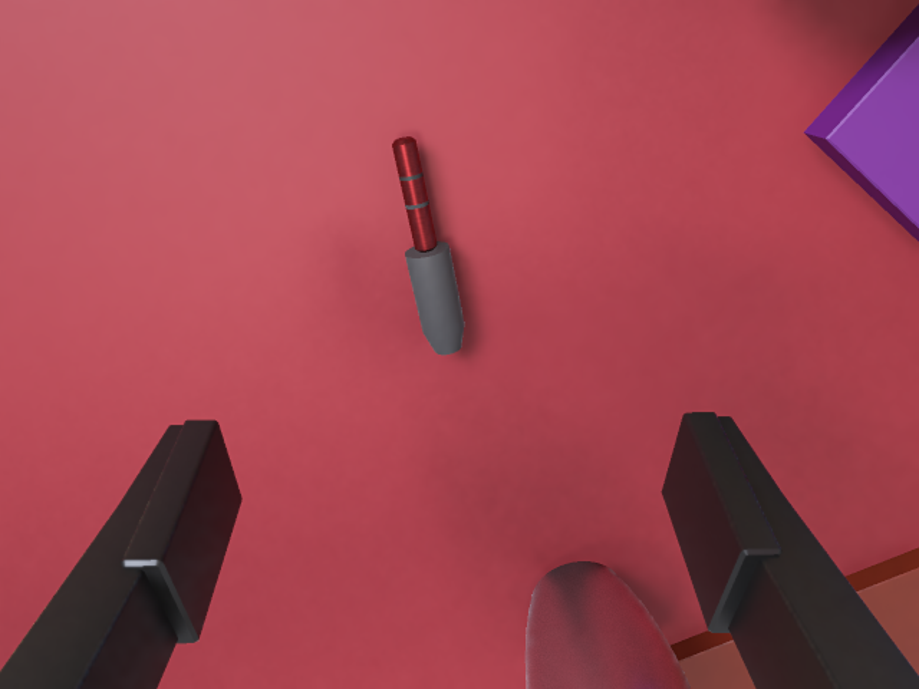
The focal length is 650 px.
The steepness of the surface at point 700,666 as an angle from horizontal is 0 deg.
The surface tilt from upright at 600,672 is 1 deg.
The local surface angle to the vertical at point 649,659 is 2 deg.
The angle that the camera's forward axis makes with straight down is 27 deg.
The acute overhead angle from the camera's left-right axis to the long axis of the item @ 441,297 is 80 deg.
